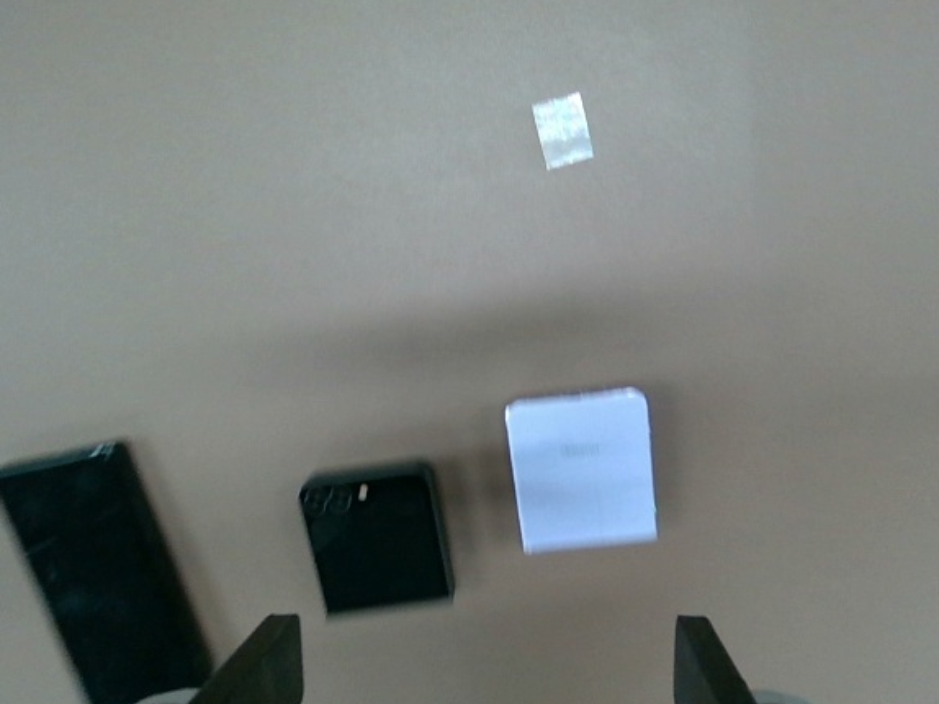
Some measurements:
Q1. Is the separation between the long slim black phone located at (77, 506) and the tool tip below 0.6 meters? Return a boolean.
A1. true

